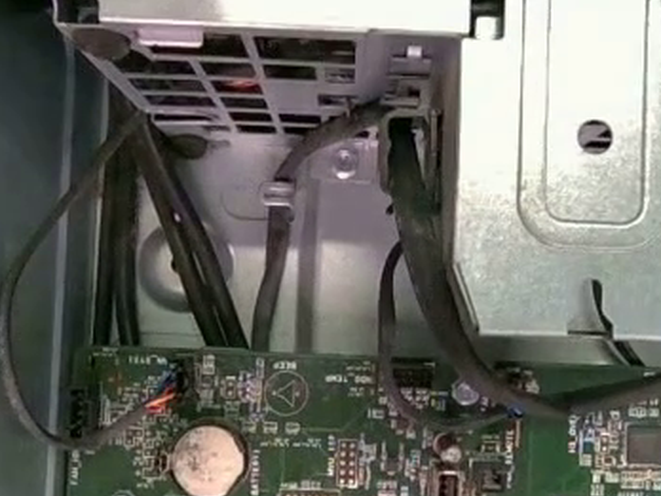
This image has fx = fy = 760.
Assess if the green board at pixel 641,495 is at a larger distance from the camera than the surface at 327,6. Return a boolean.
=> True
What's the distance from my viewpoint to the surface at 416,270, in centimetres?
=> 14.2 centimetres.
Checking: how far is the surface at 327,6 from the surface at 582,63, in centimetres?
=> 4.7 centimetres.
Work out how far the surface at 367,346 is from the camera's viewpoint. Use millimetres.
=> 226 millimetres.
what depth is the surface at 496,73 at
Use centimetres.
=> 13.5 centimetres.
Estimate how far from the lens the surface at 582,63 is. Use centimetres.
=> 13.4 centimetres.
